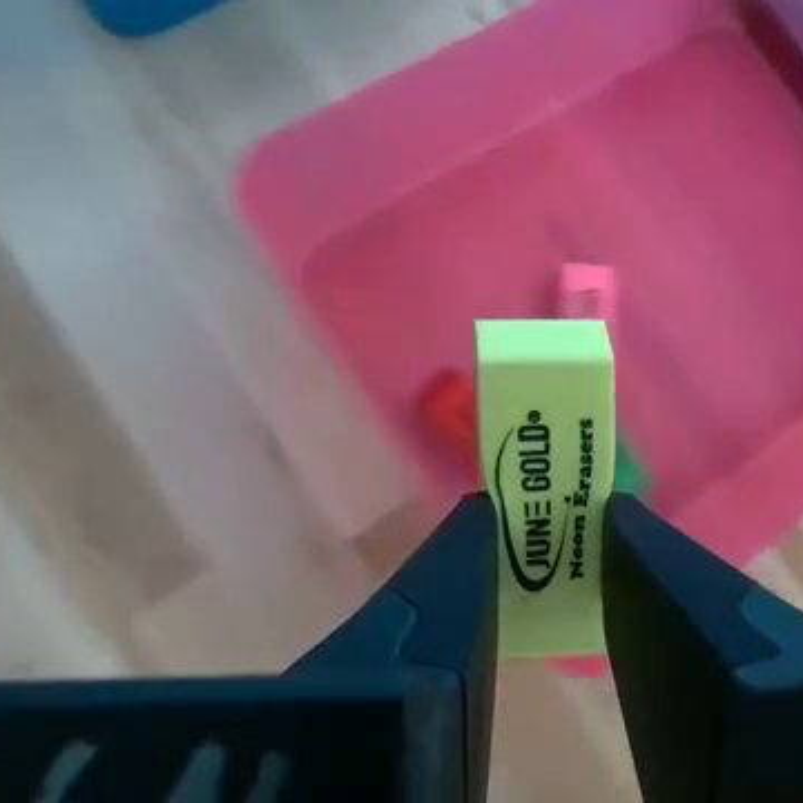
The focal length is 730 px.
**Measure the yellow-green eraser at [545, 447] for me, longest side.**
approx. 0.048 m

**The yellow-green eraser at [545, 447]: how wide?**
approx. 0.018 m

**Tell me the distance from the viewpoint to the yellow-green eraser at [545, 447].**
approx. 0.099 m

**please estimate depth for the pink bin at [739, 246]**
approx. 0.310 m

